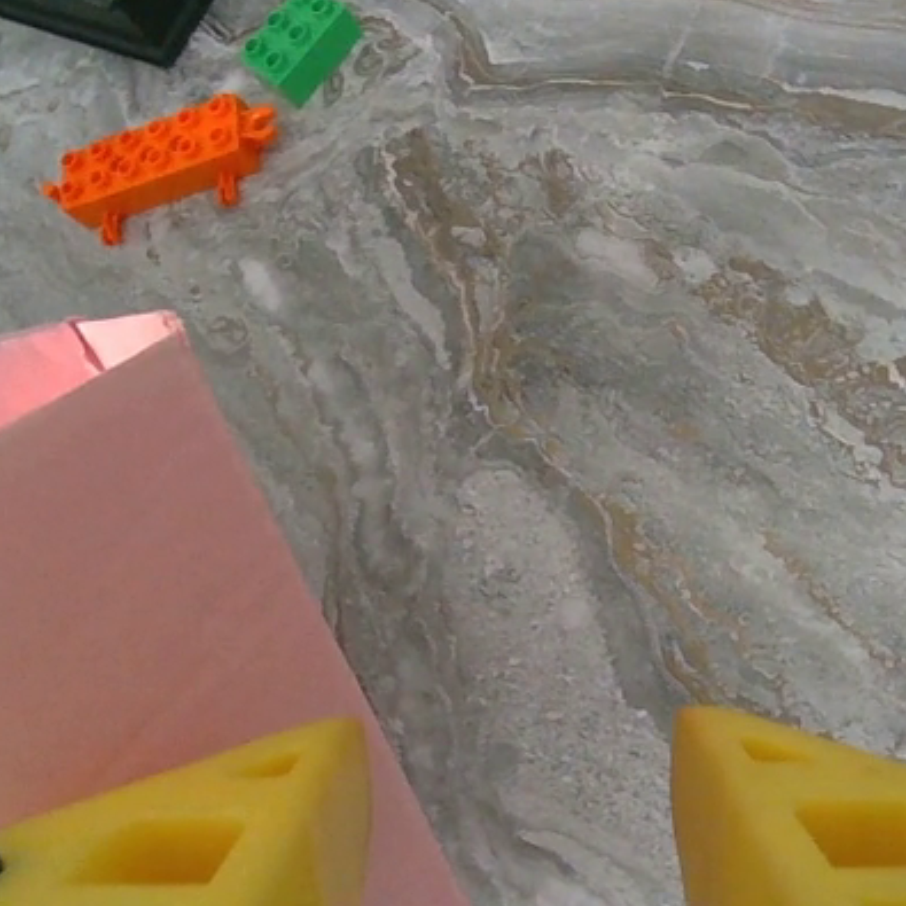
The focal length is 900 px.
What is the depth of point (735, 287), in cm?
32.9
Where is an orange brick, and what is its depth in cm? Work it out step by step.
Location: (152, 163)
Endpoints: (64, 210), (274, 131)
Size in pixels = √((274 − 64)² + (210 − 131)²) = 224 px
Real size ≈ 10.8 cm
Distance = focal length × real size ÷ size in pixels = 900 × 10.8 ÷ 224 = 43.4 cm
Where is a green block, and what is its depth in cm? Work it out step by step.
Location: (310, 35)
Endpoints: (269, 81), (338, 2)
Size in pixels = √((338 − 269)² + (81 − 2)²) = 105 px
Real size ≈ 4.8 cm
Distance = focal length × real size ÷ size in pixels = 900 × 4.8 ÷ 105 = 41.1 cm
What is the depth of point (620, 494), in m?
0.319
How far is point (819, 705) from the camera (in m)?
0.281
